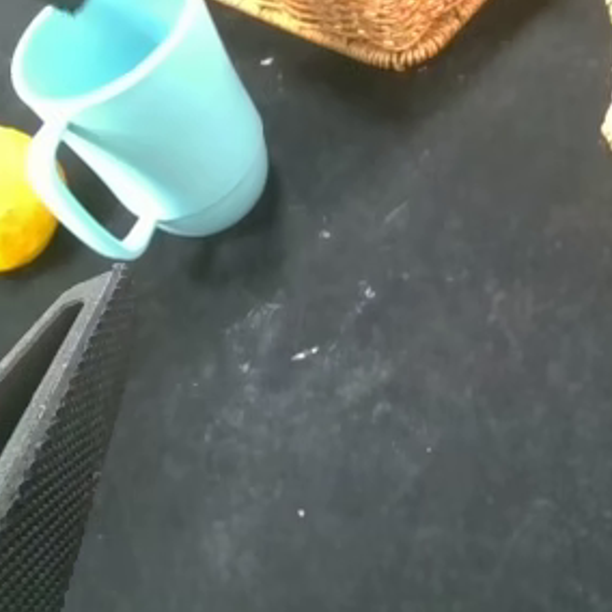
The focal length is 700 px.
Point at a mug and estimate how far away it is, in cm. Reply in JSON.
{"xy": [138, 117], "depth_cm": 25.9}
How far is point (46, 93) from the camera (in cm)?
27.6
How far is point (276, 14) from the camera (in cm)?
37.9
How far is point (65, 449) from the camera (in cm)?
9.6
